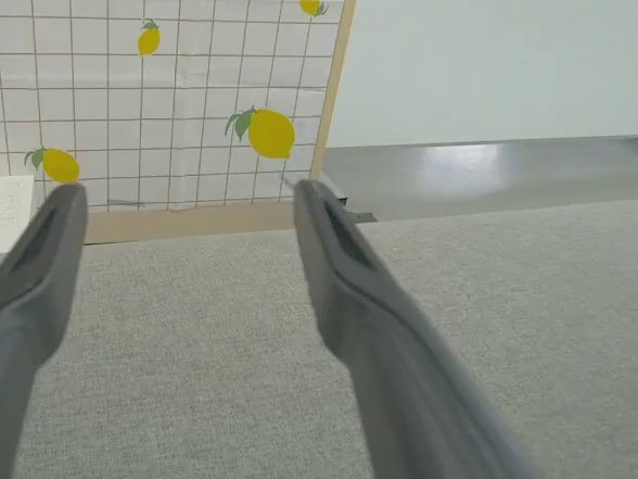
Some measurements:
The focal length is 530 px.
depth at the surface at (72, 25) = 61.0 centimeters.
depth of the surface at (566, 263) = 38.4 centimeters.
the surface at (131, 98) z-depth = 70.4 centimeters.
front-most of the surface at (64, 117), the surface at (621, 375) = The surface at (621, 375).
the surface at (289, 427) depth estimate = 22.6 centimeters.
measured depth of the surface at (244, 437) = 21.6 centimeters.
distance from the surface at (289, 427) to the surface at (244, 437) = 1.9 centimeters.
